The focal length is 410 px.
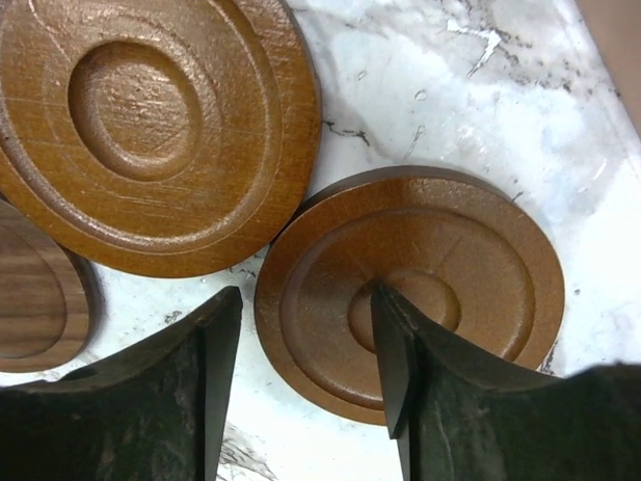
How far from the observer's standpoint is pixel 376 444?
19.3 centimetres

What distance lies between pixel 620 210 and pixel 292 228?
0.11m

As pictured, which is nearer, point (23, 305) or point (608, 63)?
point (608, 63)

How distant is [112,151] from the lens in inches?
5.13

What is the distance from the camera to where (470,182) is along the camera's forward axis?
127 mm

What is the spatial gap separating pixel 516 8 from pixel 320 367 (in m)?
0.14

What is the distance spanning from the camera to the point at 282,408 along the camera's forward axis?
186 millimetres

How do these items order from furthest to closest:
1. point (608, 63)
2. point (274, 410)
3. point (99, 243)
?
point (274, 410)
point (99, 243)
point (608, 63)

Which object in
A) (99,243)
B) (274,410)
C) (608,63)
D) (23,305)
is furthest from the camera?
(274,410)

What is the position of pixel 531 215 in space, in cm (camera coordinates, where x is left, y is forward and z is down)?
(-7.1, 13.6, -0.8)

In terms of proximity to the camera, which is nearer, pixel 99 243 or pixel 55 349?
pixel 99 243

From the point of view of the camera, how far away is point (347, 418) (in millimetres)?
170

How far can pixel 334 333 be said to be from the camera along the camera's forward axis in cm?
15.6

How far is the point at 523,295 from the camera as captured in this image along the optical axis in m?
0.14

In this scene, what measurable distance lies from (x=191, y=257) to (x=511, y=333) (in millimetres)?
120

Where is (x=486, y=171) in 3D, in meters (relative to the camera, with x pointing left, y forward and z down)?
(-0.054, 0.131, -0.022)

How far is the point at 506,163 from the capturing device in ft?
0.42

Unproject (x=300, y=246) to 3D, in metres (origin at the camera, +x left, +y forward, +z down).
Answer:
(0.007, 0.140, 0.002)

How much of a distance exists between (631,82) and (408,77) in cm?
6.1

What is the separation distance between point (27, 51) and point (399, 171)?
0.12 m

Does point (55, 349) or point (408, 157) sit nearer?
point (408, 157)

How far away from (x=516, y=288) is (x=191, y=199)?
116 millimetres

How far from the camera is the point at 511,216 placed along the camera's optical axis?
13.0cm
